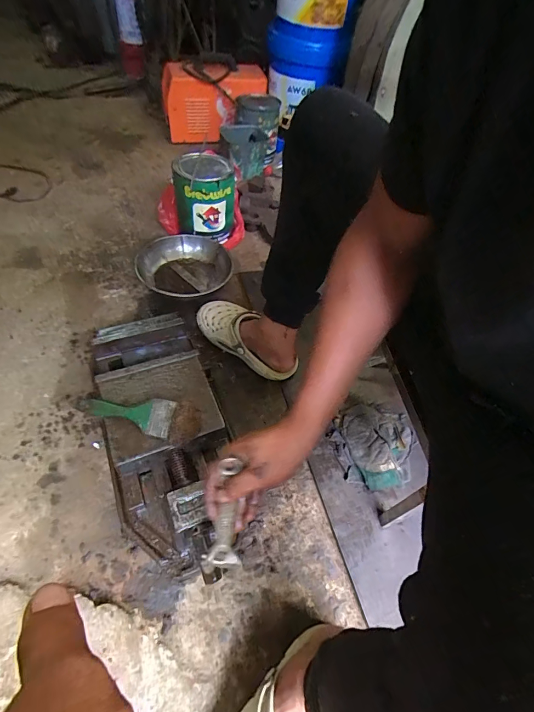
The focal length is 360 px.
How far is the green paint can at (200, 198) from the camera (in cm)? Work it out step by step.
Edge pixels: (204, 152), (204, 236)
Real size ≈ 23.9 cm
Size in the image = 236 − 152 = 84 px
Distance from the camera = focal length × real size ÷ size in the image = 360 × 23.9 ÷ 84 = 102.4 cm
